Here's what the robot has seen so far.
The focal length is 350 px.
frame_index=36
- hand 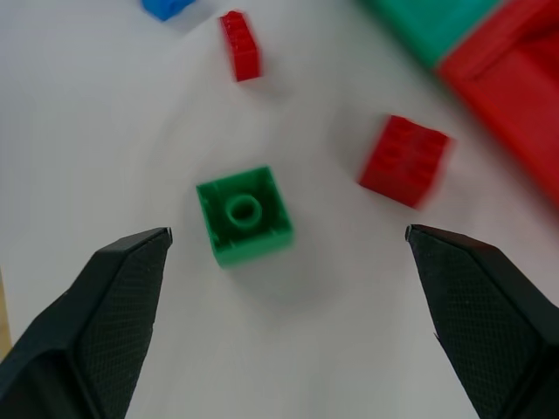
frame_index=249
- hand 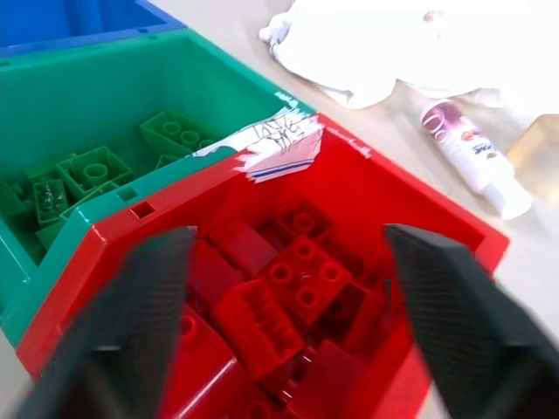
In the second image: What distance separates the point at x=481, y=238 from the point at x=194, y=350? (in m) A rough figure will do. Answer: ~0.14 meters
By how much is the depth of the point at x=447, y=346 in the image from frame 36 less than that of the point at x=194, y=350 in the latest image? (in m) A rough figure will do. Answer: 0.05 meters
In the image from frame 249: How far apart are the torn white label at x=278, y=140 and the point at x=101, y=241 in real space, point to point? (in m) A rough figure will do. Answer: ~0.10 meters
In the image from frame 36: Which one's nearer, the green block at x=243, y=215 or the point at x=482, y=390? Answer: The point at x=482, y=390
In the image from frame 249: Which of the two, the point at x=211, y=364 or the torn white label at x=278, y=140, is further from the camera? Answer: The torn white label at x=278, y=140
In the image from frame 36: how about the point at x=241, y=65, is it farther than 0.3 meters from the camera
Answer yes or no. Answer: No
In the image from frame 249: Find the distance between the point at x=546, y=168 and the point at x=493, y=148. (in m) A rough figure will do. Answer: ~0.06 meters
